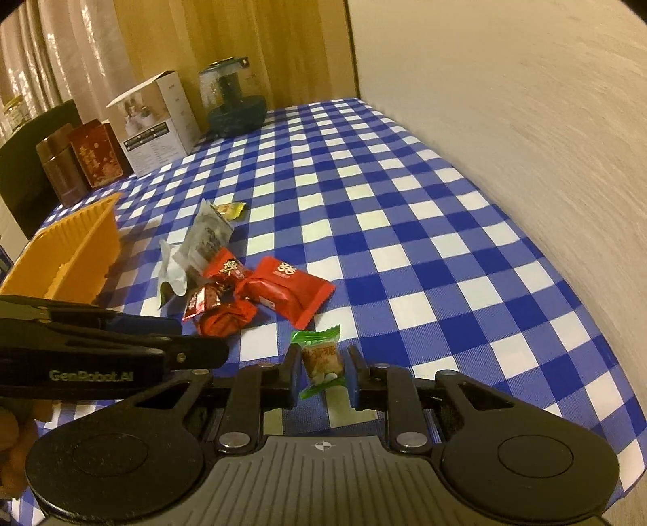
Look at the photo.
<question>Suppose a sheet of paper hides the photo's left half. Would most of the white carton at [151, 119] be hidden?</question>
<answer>yes</answer>
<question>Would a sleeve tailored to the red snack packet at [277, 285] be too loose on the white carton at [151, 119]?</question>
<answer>no</answer>
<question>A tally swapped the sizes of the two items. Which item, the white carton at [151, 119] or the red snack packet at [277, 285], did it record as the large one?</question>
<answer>the red snack packet</answer>
